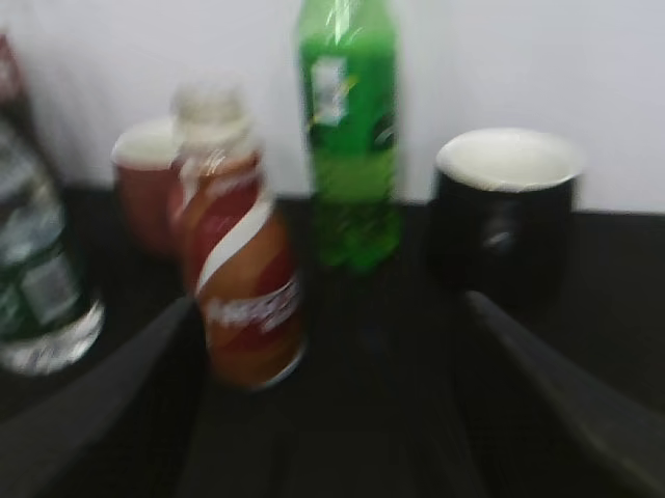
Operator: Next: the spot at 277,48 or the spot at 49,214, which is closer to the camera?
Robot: The spot at 49,214.
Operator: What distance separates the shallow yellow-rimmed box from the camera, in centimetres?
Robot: Not in frame.
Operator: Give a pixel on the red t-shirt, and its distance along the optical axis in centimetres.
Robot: Can't see any red t-shirt.
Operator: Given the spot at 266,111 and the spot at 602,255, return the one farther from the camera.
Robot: The spot at 266,111.
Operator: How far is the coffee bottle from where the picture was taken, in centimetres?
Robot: About 27.8 centimeters.
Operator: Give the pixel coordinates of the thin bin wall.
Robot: Not in this picture.
